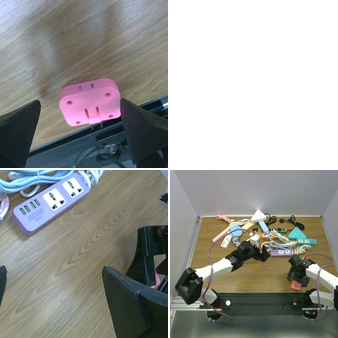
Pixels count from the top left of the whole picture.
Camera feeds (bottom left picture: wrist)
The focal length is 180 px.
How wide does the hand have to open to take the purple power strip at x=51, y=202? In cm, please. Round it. 5 centimetres, roughly.
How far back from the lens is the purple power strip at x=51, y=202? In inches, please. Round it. 12 inches from the camera.
